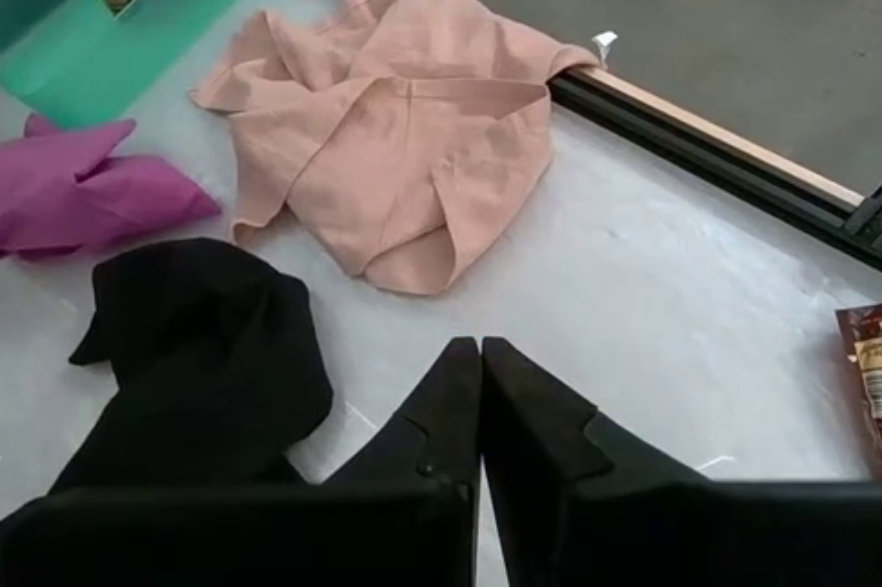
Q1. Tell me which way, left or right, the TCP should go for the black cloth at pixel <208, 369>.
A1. Left.

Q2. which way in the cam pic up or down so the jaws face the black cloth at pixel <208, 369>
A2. Down.

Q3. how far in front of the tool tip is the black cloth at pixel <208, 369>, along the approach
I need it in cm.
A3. ~19.7 cm.

